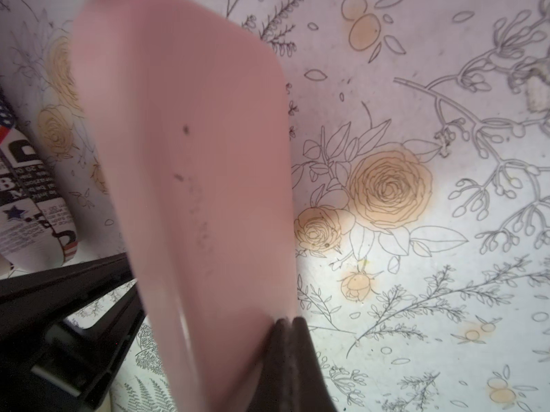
Prompt: The spot at pixel (33,368) is how far from the camera? Answer in millimetres. Answer in JSON.
Response: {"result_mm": 112}

Prompt: Which is the more faraway one, the spot at pixel (540,33) or the spot at pixel (84,164)? Answer in JSON.
Response: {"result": "spot at pixel (84,164)"}

Prompt: Compared with the spot at pixel (504,49), is the spot at pixel (452,391) closer to the camera? Answer in JSON.
Response: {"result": false}

Prompt: For this image, determine the depth of the spot at pixel (484,382). Answer in millimetres. Answer in JSON.
Response: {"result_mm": 132}

